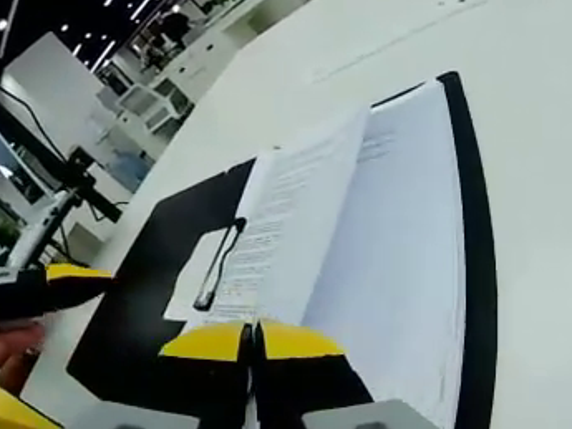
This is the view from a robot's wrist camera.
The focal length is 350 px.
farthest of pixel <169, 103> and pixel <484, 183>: Pixel <169, 103>.
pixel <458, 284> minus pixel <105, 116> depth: -358.6 centimeters.
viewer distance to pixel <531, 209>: 15.7 centimeters.
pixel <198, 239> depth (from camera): 38.6 centimeters.
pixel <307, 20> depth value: 75.0 centimeters.
